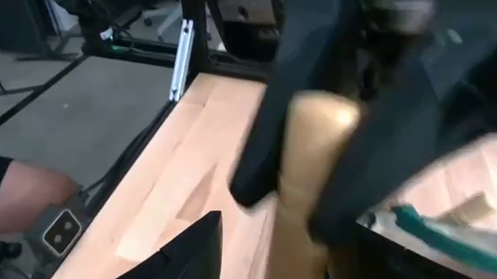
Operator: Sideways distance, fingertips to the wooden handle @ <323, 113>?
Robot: 0.006 m to the right
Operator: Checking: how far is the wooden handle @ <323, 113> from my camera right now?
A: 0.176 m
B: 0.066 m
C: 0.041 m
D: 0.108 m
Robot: B
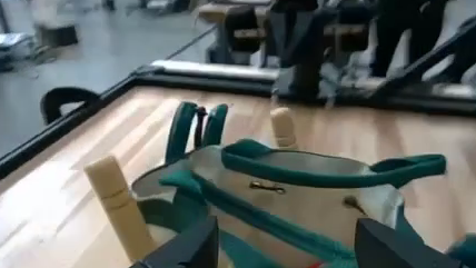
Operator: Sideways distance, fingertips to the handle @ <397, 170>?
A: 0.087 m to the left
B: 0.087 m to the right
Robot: B
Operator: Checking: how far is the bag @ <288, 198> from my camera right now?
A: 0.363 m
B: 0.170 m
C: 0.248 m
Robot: C
